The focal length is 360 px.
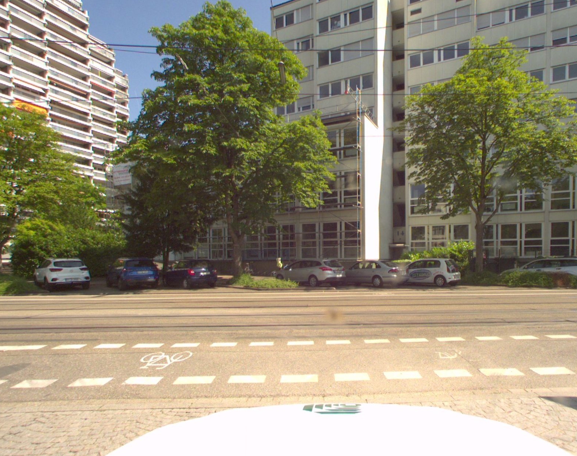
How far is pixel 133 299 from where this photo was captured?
14.4m

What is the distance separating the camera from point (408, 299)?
39.1 ft

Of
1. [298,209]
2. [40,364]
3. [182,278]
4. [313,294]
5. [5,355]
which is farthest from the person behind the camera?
[298,209]

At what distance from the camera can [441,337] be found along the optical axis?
20.9ft

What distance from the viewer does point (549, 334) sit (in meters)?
6.26

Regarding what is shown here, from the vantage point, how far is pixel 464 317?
8.19 meters

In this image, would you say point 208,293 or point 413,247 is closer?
point 208,293

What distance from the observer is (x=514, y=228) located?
106 ft

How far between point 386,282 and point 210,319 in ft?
35.7

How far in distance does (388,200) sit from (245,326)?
26143 millimetres

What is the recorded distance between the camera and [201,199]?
22329 millimetres

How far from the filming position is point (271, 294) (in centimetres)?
1524

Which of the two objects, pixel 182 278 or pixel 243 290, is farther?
pixel 182 278

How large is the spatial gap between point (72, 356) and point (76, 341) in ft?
3.86

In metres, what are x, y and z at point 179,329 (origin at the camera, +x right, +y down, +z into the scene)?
(-2.34, 2.19, 7.91)

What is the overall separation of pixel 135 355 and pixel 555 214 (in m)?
31.7

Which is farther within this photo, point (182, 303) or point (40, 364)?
point (182, 303)

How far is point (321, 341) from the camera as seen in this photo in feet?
20.8

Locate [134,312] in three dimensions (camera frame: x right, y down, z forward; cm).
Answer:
(-430, 240, 1045)

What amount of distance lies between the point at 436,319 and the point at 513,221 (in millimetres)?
25416

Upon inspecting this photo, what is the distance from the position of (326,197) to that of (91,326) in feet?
66.0

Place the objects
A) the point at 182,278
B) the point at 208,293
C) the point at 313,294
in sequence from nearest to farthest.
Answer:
the point at 313,294 → the point at 208,293 → the point at 182,278

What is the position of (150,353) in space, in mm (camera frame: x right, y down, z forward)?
(-2308, 2121, 6163)
